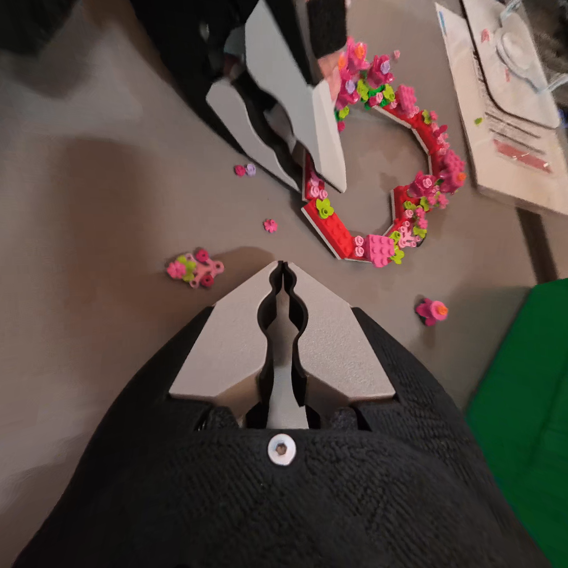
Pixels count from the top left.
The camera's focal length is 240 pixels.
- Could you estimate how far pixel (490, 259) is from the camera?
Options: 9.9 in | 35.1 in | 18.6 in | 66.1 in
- 9.9 in
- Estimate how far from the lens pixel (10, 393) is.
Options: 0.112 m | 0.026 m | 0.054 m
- 0.112 m
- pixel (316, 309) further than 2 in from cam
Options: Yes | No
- Yes
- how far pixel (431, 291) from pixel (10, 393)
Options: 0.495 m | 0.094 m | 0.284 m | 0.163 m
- 0.284 m
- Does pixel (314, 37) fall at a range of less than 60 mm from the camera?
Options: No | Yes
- No
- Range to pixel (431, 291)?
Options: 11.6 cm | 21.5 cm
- 21.5 cm
